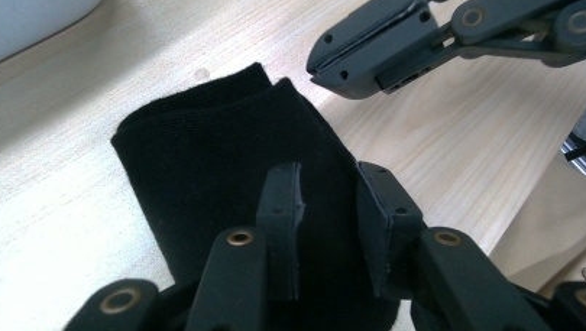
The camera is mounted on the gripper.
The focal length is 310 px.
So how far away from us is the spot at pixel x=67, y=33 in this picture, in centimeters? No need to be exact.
12 cm.
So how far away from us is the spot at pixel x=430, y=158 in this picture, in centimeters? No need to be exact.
15 cm.
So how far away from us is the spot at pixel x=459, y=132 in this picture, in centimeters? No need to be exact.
16 cm.
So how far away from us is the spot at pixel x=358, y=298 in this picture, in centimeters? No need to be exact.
9 cm.
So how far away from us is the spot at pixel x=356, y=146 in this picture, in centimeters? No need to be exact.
14 cm.
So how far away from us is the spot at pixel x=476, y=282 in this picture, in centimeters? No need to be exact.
5 cm.
